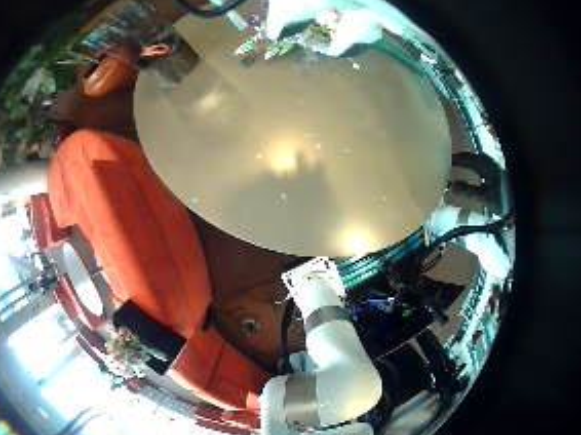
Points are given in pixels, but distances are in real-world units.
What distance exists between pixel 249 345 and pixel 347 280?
1481mm

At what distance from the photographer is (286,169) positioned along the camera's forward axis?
10.96 inches

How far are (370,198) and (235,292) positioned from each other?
115.2 cm

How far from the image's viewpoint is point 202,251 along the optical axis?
0.966 m

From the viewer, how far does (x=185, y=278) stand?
27.20 inches

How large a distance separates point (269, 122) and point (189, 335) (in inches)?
43.42

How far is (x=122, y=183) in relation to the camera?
17.10 inches

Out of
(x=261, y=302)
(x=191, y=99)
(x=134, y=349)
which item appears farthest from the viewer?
(x=261, y=302)

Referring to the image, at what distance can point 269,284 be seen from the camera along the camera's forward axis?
108.4 centimetres

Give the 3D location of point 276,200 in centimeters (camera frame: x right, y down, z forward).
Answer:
(-2.5, -3.3, 28.6)

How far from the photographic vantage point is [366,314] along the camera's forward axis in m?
0.454

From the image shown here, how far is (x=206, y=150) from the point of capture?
0.255m

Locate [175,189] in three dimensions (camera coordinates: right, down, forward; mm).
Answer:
(-234, -66, 260)

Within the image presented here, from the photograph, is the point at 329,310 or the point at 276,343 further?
the point at 276,343

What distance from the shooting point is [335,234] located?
12.16 inches

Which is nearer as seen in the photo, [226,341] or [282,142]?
[282,142]

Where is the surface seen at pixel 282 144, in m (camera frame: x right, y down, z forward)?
(-0.009, -0.132, 0.270)

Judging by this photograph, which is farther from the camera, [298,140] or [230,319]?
[230,319]

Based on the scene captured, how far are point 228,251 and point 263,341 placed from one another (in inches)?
40.20

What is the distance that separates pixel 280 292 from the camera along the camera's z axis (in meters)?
1.105

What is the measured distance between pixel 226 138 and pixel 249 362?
2.005 meters

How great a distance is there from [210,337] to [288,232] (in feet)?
4.695

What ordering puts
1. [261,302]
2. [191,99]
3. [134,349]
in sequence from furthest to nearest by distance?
[261,302]
[134,349]
[191,99]
